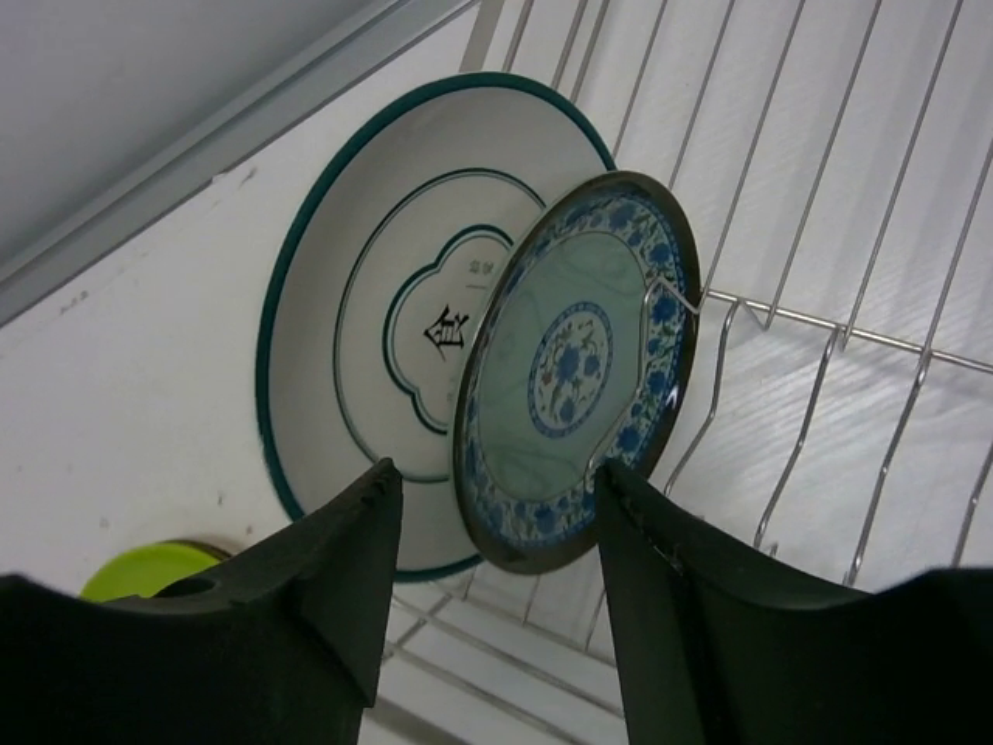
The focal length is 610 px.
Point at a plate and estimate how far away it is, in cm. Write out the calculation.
Pixel: (584, 345)
Endpoints: (499, 565), (653, 182)
Span in pixels = √((653 - 499)² + (565 - 182)²) = 413 px
True span ≈ 14.1 cm
Distance = focal length · true span / span in pixels = 610 · 14.1 / 413 = 20.8 cm
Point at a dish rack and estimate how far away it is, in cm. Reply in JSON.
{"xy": [815, 131], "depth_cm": 28.1}
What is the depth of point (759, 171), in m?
0.286
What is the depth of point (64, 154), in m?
0.376
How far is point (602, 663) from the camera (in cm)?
28.7
